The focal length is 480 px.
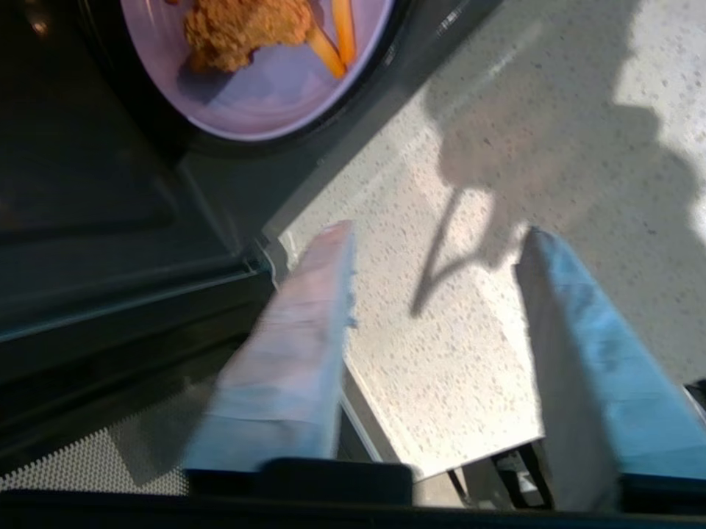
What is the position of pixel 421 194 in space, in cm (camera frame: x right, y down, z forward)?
(4.7, -4.8, 32.4)

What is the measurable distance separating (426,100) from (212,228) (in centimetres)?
17.4

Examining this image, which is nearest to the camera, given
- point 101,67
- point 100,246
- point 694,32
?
point 694,32

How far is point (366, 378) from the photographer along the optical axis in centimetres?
37.5

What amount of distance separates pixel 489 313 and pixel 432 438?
0.366ft

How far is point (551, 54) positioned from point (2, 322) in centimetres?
31.3

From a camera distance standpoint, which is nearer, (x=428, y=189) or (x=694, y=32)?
(x=694, y=32)

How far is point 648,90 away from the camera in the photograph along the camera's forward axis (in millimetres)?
242

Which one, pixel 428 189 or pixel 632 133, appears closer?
pixel 632 133

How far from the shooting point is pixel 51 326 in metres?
0.243

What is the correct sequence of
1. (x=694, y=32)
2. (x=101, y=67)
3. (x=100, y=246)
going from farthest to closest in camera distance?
(x=101, y=67)
(x=100, y=246)
(x=694, y=32)

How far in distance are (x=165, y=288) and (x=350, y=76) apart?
16.9 centimetres

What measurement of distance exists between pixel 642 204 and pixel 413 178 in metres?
0.142

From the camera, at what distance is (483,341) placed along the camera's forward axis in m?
0.321

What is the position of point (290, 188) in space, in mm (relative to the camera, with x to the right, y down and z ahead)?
(-41, -50, 316)

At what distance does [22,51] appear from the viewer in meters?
0.329

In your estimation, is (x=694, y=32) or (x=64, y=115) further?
(x=64, y=115)

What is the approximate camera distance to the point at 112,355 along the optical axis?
10.40 inches

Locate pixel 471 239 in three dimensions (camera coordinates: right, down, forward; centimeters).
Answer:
(7.8, -1.7, 31.1)

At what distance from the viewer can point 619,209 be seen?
0.262 metres

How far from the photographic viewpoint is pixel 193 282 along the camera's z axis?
31.9 cm

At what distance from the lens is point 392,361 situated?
361 millimetres

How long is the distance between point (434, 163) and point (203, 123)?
0.484 ft
